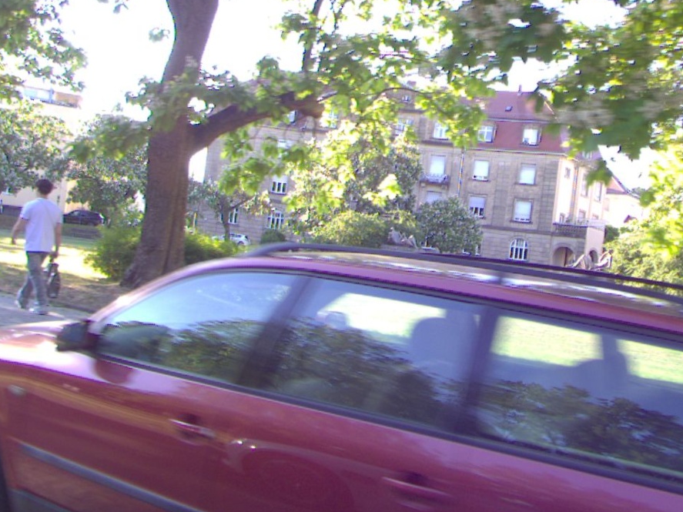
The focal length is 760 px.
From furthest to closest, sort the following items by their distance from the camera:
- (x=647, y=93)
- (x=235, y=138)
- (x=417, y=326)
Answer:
1. (x=235, y=138)
2. (x=647, y=93)
3. (x=417, y=326)

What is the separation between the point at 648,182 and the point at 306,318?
10622mm

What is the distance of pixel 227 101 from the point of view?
10777 millimetres

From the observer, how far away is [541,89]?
22.1 ft

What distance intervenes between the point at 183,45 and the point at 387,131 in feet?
18.0

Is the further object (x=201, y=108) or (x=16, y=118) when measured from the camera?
(x=16, y=118)

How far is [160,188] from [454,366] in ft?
30.2

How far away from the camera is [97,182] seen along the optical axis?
70.9 m

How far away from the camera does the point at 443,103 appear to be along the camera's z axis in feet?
47.5

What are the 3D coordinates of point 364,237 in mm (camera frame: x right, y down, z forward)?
(1832, -1273, 55674)

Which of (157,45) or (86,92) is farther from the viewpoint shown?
(86,92)

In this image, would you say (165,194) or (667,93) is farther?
(165,194)

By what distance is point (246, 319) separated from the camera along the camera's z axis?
2.86 metres

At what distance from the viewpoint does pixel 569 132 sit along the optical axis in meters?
6.23

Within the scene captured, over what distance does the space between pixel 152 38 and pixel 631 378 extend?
12151 millimetres

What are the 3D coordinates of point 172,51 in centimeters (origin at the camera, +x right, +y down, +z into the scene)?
(-253, -299, 1195)

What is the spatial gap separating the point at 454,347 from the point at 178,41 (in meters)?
9.54

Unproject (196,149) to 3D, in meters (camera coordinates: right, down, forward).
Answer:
(-2.24, -1.61, 12.40)

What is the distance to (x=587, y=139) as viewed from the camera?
5876 mm

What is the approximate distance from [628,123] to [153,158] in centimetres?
818

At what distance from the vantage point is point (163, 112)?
10.6m

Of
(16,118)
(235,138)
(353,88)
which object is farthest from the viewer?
(16,118)

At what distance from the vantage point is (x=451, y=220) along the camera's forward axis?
65227 millimetres
